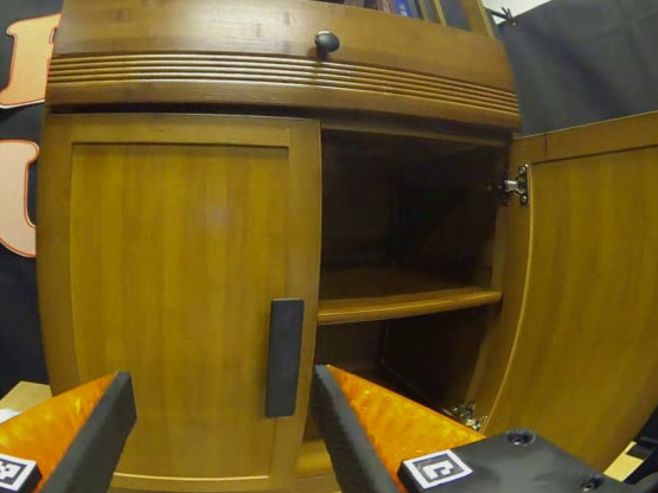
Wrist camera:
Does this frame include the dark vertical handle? Yes
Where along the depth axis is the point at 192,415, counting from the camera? The point at 192,415 lies at roughly 36.4 cm from the camera.
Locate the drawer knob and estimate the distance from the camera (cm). 326,42, 33.4 cm
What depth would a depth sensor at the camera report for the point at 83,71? The depth of the point at 83,71 is 26.6 cm.
